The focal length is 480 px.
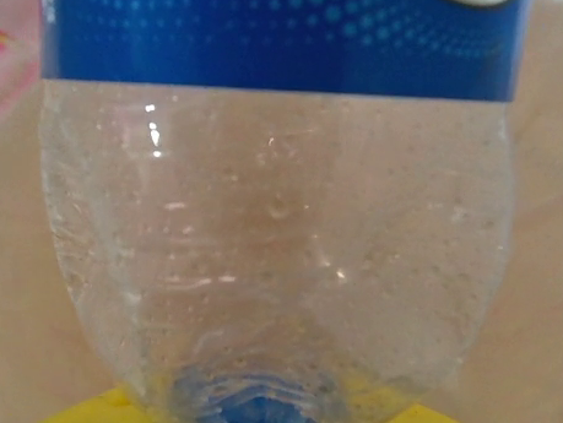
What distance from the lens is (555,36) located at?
7.17 inches

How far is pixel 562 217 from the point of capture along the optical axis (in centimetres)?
20.0

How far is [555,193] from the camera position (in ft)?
0.67

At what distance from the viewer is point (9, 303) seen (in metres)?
0.19

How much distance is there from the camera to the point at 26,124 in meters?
0.20

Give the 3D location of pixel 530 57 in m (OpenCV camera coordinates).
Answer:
(0.096, -0.060, 0.194)

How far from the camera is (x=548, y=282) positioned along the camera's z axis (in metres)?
0.20

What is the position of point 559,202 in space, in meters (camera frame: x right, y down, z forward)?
(0.112, -0.003, 0.202)

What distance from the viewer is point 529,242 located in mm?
213

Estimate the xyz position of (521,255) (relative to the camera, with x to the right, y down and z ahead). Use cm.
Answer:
(10.3, 1.9, 21.4)

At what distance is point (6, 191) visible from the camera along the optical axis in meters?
0.19

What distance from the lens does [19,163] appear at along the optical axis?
0.20 metres

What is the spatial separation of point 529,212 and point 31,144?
0.22 m

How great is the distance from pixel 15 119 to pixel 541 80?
0.690ft
